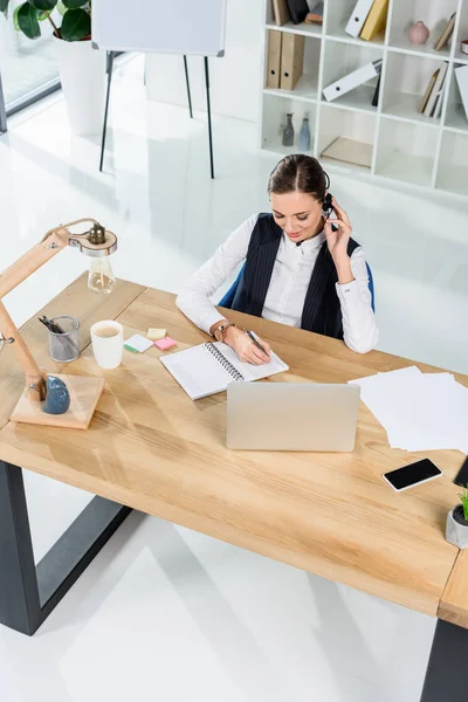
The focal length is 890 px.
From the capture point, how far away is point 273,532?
1.97 meters

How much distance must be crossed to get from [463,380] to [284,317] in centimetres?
68

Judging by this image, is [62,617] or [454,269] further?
[454,269]

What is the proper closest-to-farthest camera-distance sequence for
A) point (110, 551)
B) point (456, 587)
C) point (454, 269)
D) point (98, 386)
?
point (456, 587) < point (98, 386) < point (110, 551) < point (454, 269)

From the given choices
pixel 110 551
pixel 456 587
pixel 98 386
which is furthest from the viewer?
pixel 110 551

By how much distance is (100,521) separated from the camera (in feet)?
9.81

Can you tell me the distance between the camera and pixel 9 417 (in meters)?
2.28

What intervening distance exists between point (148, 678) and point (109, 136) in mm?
4043

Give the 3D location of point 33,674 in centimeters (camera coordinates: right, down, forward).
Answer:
(-58, 94, 258)

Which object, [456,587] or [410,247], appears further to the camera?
[410,247]

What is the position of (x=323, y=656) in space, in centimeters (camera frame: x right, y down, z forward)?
(27, 91, 264)

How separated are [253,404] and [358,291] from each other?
0.75 m

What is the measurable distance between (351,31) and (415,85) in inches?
24.1

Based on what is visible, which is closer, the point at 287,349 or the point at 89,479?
the point at 89,479

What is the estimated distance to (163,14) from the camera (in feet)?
15.8

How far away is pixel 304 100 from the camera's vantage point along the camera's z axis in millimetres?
5305

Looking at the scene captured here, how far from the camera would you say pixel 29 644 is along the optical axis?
266 cm

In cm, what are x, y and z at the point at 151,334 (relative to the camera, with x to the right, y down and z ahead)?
(-24, -5, 261)

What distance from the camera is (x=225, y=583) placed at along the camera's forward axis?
2859mm

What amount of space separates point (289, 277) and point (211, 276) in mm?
254

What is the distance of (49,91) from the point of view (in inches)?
253

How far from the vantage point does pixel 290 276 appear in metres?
2.87

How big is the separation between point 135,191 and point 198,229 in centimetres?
58
